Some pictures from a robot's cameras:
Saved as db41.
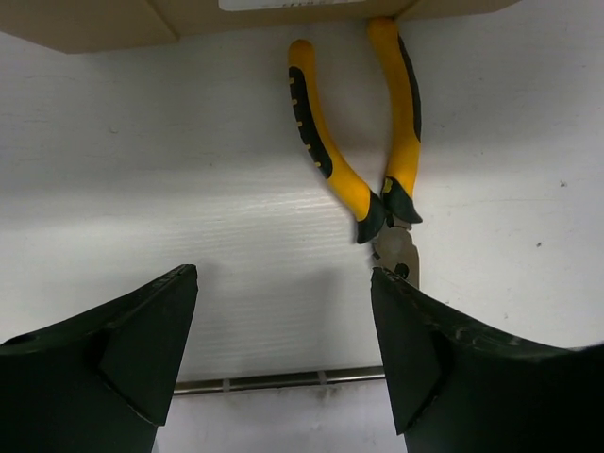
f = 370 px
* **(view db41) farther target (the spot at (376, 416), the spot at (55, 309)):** spot at (376, 416)
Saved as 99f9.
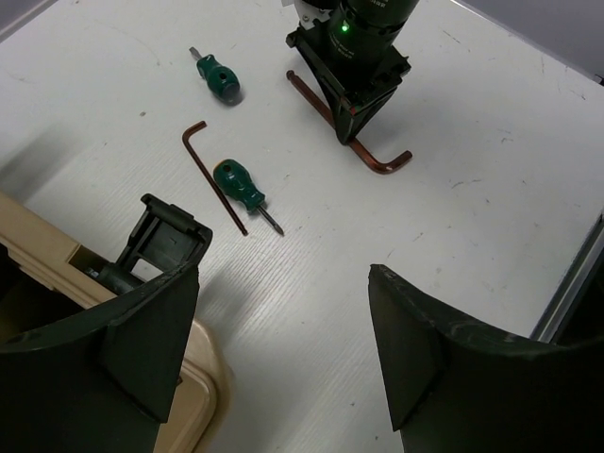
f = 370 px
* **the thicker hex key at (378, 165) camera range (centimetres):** 41.2
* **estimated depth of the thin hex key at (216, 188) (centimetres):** 40.4
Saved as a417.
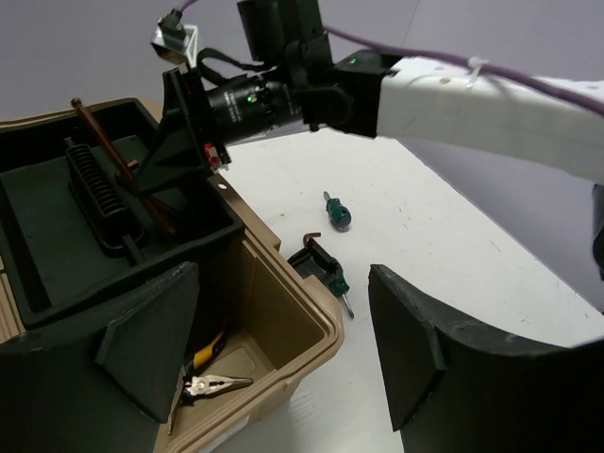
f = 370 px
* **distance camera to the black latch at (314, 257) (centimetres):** 42.3
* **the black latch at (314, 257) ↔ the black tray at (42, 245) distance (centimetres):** 28.9
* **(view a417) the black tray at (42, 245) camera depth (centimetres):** 38.4
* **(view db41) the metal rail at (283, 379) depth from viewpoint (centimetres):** 20.5
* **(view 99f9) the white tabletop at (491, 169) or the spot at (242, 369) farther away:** white tabletop at (491, 169)
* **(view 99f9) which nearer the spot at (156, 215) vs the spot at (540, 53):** spot at (156, 215)
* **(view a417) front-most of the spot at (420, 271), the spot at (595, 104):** spot at (595, 104)
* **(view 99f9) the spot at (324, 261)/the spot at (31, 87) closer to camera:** spot at (324, 261)
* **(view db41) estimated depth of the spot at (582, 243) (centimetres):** 20.8
